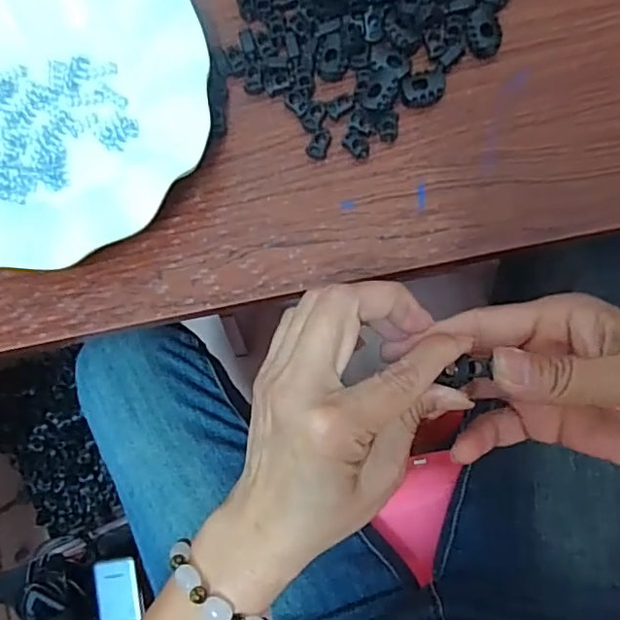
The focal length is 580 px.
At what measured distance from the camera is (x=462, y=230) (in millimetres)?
310

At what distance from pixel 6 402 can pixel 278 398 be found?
0.688 m

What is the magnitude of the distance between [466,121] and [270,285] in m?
0.134

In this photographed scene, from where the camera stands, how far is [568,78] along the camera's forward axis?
12.68 inches

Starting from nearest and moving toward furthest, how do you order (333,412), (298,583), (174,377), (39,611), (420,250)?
(333,412)
(420,250)
(298,583)
(174,377)
(39,611)

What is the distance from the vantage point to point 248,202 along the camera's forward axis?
1.069ft

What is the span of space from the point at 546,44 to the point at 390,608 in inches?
14.40

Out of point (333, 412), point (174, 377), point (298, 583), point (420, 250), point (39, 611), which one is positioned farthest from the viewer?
point (39, 611)

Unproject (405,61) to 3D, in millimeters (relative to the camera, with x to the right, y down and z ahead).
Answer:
(49, -127, 322)

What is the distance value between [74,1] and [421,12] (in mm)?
189

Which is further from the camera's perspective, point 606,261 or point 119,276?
point 606,261

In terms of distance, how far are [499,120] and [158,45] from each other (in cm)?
18.4

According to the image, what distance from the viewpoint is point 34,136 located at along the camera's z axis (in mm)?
331

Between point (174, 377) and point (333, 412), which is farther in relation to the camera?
point (174, 377)

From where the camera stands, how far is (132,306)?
317 millimetres

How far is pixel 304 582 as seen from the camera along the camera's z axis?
1.317ft

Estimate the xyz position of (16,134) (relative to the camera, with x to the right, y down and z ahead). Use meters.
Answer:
(-0.165, -0.097, 0.332)

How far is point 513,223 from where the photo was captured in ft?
1.013

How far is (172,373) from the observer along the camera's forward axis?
45.7 centimetres

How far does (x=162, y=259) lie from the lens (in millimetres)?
319

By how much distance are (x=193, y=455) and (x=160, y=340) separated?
0.099m

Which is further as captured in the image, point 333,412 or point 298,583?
point 298,583

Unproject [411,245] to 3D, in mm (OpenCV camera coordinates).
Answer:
(53, -33, 313)
